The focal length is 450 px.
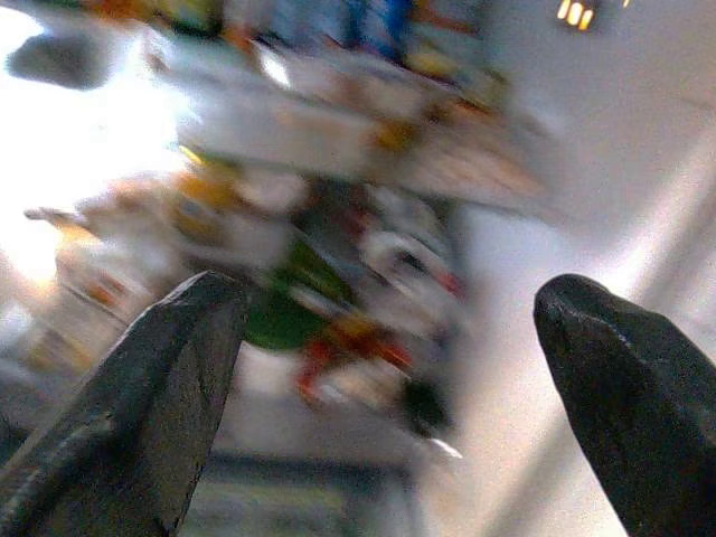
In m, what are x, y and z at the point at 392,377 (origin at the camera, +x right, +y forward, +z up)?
(0.038, 0.480, -0.122)

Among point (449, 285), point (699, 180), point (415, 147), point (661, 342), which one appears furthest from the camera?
point (449, 285)

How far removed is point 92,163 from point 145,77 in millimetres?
89

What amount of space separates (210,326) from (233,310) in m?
0.013

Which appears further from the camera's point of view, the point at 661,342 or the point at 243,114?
the point at 243,114

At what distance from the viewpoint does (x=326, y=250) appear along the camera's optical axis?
1.708 feet

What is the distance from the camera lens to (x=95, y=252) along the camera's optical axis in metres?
0.401

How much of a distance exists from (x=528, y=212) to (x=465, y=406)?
0.731ft

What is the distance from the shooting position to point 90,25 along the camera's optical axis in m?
0.330

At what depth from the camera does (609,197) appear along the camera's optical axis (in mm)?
336

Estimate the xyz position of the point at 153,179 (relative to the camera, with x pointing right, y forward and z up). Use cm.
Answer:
(-18.4, 40.7, 7.6)

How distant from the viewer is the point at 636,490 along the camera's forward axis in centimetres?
6.9

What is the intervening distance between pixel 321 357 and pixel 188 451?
1.357 feet

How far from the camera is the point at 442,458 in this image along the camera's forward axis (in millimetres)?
491

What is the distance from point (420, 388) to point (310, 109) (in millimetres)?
318

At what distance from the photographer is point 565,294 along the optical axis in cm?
8.8

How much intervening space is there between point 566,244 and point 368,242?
0.218 metres

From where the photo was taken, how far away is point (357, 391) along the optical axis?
48.1cm

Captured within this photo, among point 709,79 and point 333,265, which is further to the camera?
point 333,265

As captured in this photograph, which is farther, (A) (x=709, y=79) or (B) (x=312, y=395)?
(B) (x=312, y=395)

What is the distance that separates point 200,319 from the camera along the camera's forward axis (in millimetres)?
73

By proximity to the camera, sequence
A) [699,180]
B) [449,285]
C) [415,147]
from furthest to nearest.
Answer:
[449,285], [415,147], [699,180]

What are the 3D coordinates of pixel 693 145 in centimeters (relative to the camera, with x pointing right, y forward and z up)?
(20.9, 27.8, 7.3)
